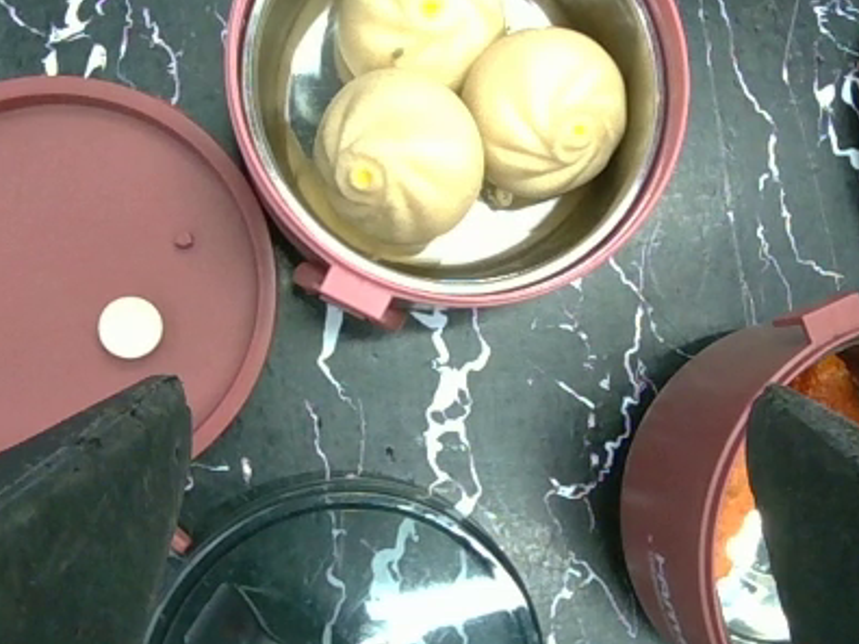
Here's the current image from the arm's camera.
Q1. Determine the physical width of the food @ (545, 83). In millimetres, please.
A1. 51 millimetres

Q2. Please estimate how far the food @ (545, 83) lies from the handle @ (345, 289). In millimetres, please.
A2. 94 millimetres

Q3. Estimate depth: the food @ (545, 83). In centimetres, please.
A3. 30.4 centimetres

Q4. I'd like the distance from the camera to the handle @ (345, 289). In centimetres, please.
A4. 27.8 centimetres

